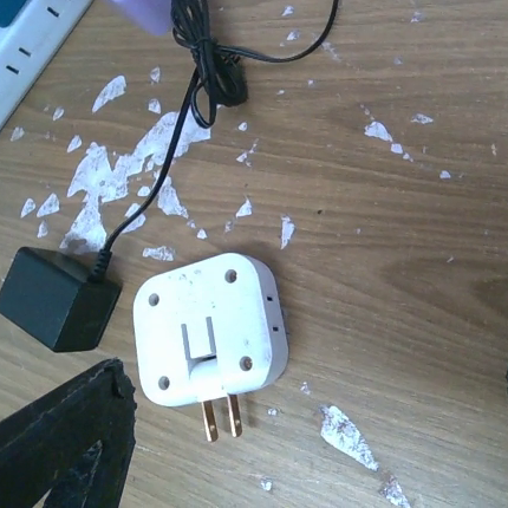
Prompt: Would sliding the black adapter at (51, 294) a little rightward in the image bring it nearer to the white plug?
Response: yes

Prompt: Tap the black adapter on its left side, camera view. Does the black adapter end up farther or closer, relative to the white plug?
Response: closer

